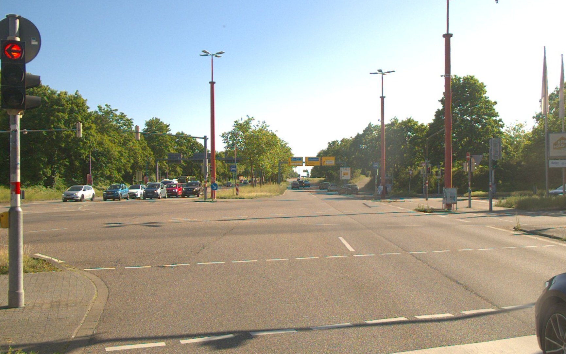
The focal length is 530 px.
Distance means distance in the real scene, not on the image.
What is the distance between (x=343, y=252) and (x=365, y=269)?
2256 mm

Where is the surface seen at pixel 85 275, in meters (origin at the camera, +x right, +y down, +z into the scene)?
(-3.38, 1.61, 9.08)

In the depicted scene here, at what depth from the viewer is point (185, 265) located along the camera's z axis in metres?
10.2

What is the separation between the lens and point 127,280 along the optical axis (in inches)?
341

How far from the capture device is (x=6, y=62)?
642 cm

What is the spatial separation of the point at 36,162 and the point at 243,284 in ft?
202

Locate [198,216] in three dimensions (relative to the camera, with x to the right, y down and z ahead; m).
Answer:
(-3.83, 1.72, 24.19)

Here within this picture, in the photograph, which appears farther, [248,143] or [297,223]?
[248,143]

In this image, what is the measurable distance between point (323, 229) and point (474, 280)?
944cm

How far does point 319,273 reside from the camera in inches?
366

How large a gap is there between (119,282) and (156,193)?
141 feet

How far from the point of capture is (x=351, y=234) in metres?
16.2

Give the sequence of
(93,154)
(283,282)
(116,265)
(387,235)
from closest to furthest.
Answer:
(283,282) → (116,265) → (387,235) → (93,154)

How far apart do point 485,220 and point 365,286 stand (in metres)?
15.8

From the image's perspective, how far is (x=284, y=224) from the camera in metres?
19.9

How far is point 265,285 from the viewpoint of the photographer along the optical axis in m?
8.19

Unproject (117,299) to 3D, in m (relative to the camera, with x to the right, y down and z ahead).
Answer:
(-2.22, 1.57, 7.12)

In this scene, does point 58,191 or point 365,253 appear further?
point 58,191

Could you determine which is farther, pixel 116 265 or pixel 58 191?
pixel 58 191

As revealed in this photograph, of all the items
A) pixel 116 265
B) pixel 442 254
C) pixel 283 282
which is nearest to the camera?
pixel 283 282

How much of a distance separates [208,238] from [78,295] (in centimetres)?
751

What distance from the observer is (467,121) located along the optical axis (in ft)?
201

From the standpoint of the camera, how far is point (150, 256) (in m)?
11.6
